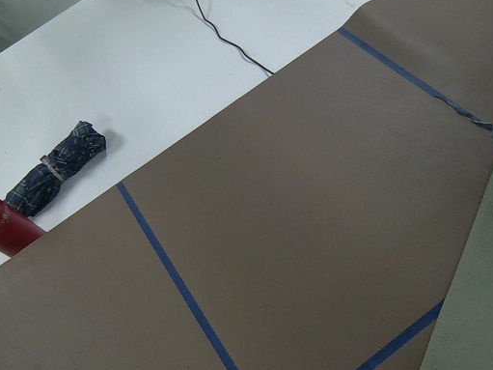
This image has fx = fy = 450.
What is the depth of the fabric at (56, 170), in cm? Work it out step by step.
Physical size ≈ 5.1 cm
Endpoints: (43, 157), (65, 179)
Size in the image = √((65 − 43)² + (179 − 157)²) = 31 px
Depth = focal length × physical size ÷ size in the image = 450 × 5.1 ÷ 31 = 74.0 cm
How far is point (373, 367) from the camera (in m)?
0.437
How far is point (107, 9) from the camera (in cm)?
104.7
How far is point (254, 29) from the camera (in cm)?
88.5
